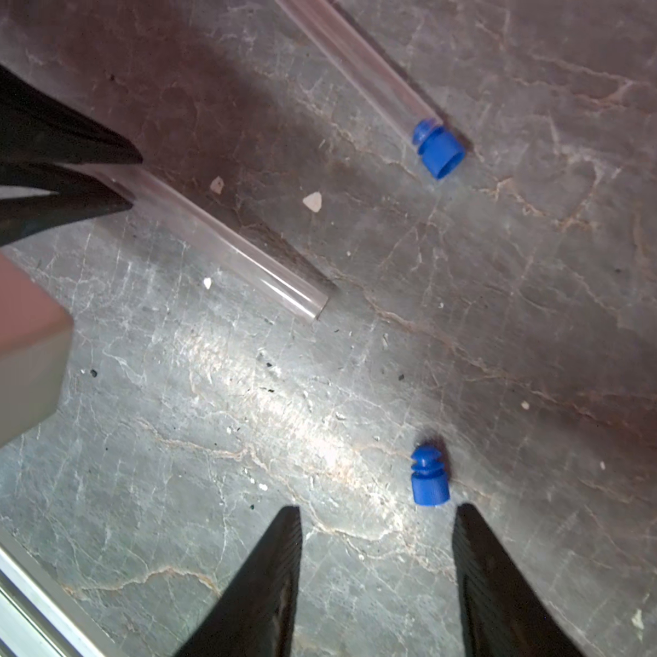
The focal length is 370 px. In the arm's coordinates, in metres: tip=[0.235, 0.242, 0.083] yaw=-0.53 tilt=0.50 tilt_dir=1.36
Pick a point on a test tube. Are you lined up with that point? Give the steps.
Test tube: at (381, 90)
Going straight down, the gripper lands at: (403, 444)
Offset right in the picture ≈ -0.009 m
Offset up in the picture ≈ 0.146 m
Picture right, in the arm's axes = (cos(yaw), sin(yaw)) = (cos(-0.53), sin(-0.53)) = (0.863, -0.506)
Picture up, in the arm's axes = (-sin(yaw), cos(yaw)) = (0.506, 0.863)
Move = offset right · picture right + offset up · picture up = -0.009 · (0.863, -0.506) + 0.146 · (0.506, 0.863) = (0.066, 0.131) m
New position = tip + move = (0.235, 0.242) + (0.066, 0.131) = (0.301, 0.373) m
Distance to move = √(0.066² + 0.131²) = 0.147 m
Lined up (within 0.02 m)? 0.147 ≥ 0.02, so no
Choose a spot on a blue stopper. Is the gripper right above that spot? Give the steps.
Blue stopper: at (428, 471)
Going straight down, the gripper lands at: (403, 444)
Offset right in the picture ≈ 0.012 m
Offset up in the picture ≈ -0.007 m
Picture right, in the arm's axes = (cos(yaw), sin(yaw)) = (cos(-0.53), sin(-0.53)) = (0.863, -0.506)
Picture up, in the arm's axes = (-sin(yaw), cos(yaw)) = (0.506, 0.863)
Move = offset right · picture right + offset up · picture up = 0.012 · (0.863, -0.506) + (-0.007) · (0.506, 0.863) = (0.007, -0.012) m
New position = tip + move = (0.235, 0.242) + (0.007, -0.012) = (0.242, 0.230) m
Distance to move = √(0.007² + (-0.012)²) = 0.014 m
Lined up (within 0.02 m)? 0.014 < 0.02, so yes
